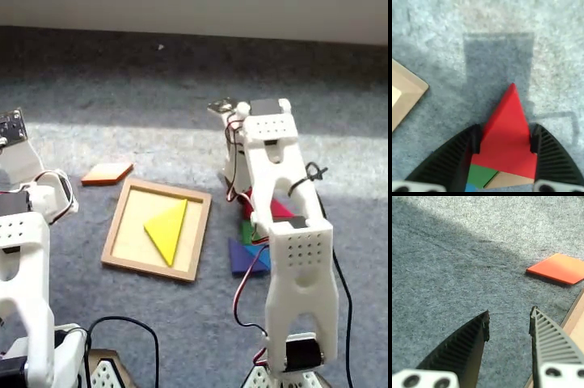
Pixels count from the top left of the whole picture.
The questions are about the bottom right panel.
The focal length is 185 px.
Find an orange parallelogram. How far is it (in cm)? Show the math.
Position in the image: (563, 268)
Endpoints: (560, 281), (567, 256)
Size in the image = √((567 − 560)² + (281 − 256)²) = 26 px
Real size ≈ 2.6 cm
Distance from the camera = focal length × real size ÷ size in the image = 185 × 2.6 ÷ 26 = 18.5 cm
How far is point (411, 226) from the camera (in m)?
0.182
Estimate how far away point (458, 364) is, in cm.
8.7
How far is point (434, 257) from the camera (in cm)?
18.2
